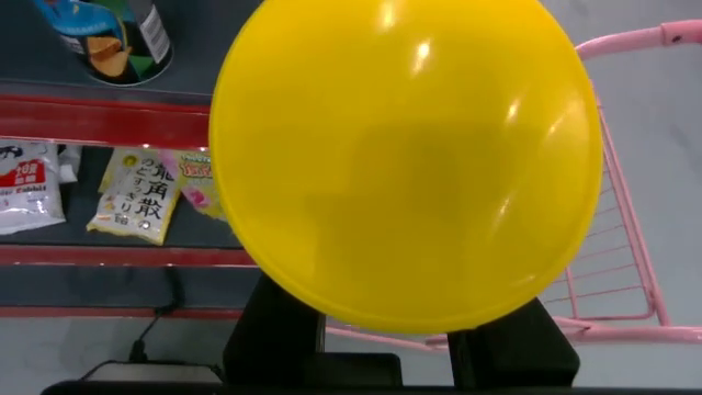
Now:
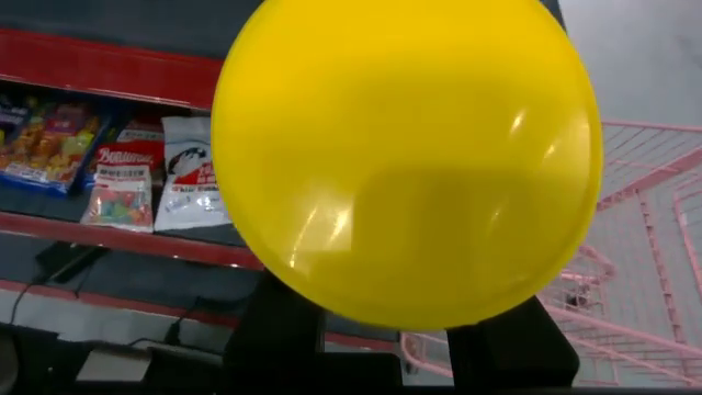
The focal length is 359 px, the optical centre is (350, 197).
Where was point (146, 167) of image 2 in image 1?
out of view
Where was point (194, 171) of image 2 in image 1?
[11, 172]
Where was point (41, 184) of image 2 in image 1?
out of view
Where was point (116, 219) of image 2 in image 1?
out of view
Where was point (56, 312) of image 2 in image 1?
out of view
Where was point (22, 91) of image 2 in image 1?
out of view
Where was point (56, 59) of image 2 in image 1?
out of view
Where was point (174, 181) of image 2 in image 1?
out of view
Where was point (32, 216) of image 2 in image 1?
out of view
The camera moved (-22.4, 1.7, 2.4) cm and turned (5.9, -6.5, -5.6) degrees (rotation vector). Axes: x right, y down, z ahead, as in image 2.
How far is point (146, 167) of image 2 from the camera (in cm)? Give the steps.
Same point in image 1: out of view, so can't triangulate
Depth by eye ≈ 65.0 cm
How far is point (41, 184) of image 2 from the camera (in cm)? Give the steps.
Same point in image 1: out of view, so can't triangulate
Depth by eye ≈ 64.5 cm
